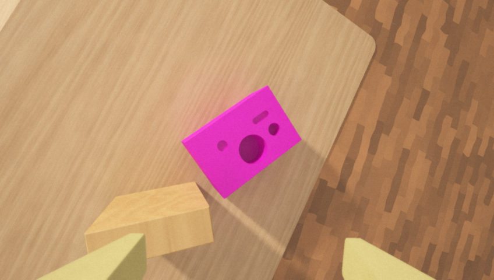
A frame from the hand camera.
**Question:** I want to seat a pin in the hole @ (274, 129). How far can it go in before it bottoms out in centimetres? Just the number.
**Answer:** 1.3

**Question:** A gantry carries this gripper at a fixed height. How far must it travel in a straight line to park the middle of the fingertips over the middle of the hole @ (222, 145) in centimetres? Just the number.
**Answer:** 4.2

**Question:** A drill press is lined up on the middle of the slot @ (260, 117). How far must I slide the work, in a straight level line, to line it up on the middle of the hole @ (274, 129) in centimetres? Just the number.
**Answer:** 1.9

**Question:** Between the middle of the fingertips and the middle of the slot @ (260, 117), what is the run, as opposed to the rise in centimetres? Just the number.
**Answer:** 8.8

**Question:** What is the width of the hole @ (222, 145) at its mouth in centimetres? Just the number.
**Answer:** 1.1

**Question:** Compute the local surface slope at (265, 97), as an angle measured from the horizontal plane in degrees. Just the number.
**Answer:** 0

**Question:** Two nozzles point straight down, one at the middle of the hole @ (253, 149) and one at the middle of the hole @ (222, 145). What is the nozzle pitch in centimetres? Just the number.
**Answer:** 3.1

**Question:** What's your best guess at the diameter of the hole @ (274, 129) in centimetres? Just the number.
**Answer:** 1.3

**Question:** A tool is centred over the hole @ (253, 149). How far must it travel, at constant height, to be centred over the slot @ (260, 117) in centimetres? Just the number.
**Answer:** 3.3

